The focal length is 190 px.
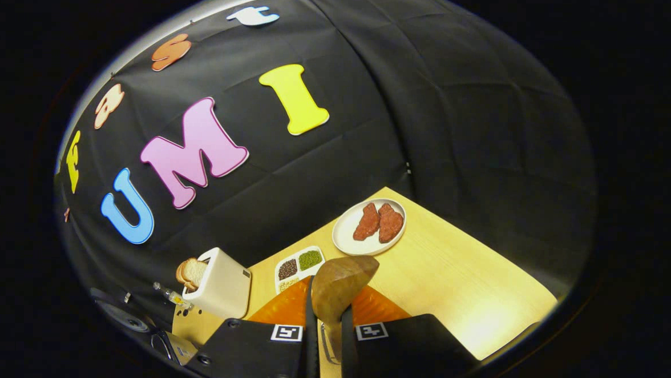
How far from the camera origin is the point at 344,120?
69.0cm

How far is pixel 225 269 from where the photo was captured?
0.409m

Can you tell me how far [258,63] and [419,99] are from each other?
25.05 inches

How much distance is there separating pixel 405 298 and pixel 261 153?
630mm

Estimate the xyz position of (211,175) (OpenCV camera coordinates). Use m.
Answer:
(-0.431, -0.060, 0.536)

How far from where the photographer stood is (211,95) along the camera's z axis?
46.1cm

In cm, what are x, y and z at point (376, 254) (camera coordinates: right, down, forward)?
(9.8, 17.2, 39.5)

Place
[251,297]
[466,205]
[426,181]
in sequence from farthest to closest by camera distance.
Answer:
[426,181]
[466,205]
[251,297]

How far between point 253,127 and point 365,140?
44.8 centimetres

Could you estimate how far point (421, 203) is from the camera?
95.3 cm

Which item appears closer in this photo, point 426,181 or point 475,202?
point 475,202

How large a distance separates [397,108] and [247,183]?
2.293 ft

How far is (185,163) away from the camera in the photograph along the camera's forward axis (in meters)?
0.484

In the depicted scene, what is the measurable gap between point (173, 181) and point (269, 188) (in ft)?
1.272

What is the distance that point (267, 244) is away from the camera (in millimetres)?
674

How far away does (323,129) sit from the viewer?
66.5 cm

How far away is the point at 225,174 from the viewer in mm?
558

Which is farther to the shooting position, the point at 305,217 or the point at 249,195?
the point at 305,217

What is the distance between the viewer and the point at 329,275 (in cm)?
8.3

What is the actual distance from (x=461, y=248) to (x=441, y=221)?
102mm

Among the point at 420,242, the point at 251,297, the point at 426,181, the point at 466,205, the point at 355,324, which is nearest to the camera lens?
the point at 355,324

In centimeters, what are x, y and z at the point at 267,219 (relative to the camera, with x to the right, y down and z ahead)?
(-25.5, 13.0, 65.5)

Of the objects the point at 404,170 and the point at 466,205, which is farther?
the point at 404,170
